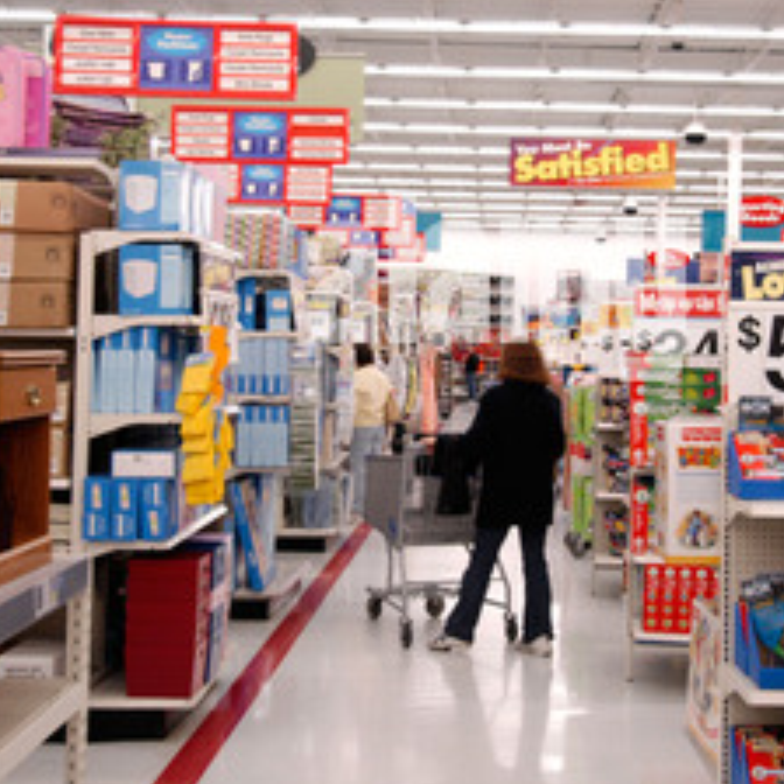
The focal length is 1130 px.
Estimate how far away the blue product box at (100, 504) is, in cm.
448.8
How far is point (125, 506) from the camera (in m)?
4.494
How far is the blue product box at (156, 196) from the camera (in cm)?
456.6
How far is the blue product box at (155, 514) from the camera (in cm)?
451.2
